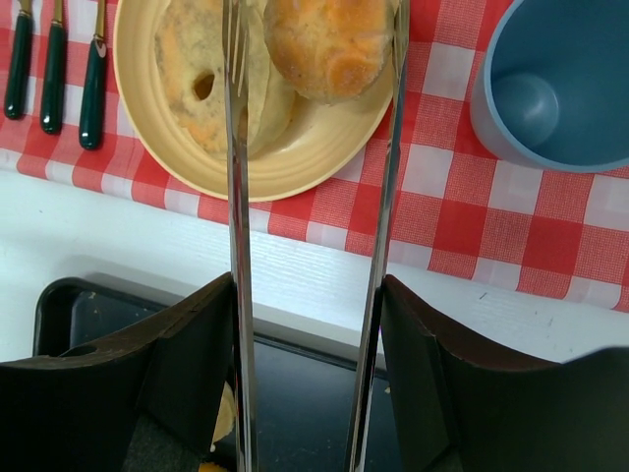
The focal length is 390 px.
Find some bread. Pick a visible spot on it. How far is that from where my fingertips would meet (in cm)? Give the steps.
Where the fingertips would meet: pixel (308, 282), depth ≈ 14.9 cm
Bread: pixel (328, 46), depth ≈ 18.7 cm
Ahead = object depth − fingertip depth = 18.7 − 14.9 = 3.8 cm
Right of the fingertips ≈ 0.9 cm
Down from the fingertips ≈ -11.0 cm
Total distance = √(ahead² + right² + down²) = √(3.8² + 0.9² + (-11.0)²) = 11.7 cm
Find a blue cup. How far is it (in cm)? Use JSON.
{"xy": [548, 107], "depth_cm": 24.0}
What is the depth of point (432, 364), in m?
0.075
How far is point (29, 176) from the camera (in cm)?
32.2
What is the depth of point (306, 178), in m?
0.255
